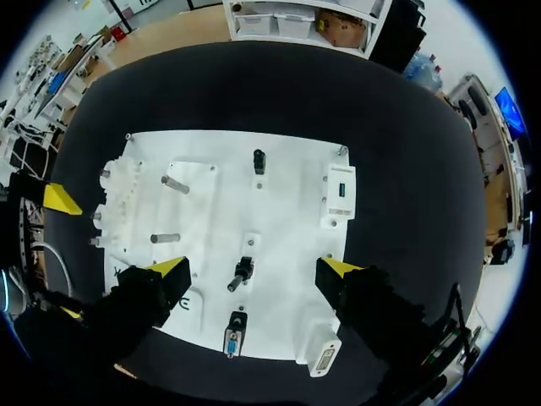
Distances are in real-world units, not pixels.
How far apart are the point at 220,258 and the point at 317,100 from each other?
0.214m

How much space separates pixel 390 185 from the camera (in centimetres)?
16.8

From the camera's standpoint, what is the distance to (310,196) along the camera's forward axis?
16.7 centimetres

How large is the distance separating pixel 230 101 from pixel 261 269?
0.197m

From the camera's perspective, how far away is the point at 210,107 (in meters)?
0.200

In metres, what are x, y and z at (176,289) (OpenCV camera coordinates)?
(-0.046, 0.049, 0.079)

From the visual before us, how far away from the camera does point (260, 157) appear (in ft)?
0.441

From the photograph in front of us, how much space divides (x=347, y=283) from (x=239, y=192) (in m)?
0.128

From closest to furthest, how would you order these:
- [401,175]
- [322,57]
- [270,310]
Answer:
[270,310] → [401,175] → [322,57]

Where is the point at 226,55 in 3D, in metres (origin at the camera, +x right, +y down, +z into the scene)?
(-0.058, -0.236, 0.222)

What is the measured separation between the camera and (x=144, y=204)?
176 millimetres

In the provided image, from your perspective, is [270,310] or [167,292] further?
[270,310]

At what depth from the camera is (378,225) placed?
0.533 ft

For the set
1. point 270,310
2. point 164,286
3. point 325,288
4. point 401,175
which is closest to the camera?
point 164,286

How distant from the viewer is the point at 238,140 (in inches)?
7.19

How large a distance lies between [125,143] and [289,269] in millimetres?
277

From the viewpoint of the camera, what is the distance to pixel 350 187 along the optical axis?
0.476 ft

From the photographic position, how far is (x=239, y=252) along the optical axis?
0.162 m

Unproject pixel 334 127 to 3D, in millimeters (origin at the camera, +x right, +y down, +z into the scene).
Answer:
(85, -83, 185)

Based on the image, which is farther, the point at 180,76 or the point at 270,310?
the point at 180,76

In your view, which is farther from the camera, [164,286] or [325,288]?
[325,288]

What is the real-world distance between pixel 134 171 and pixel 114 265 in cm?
12.8

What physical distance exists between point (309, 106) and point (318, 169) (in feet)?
0.281
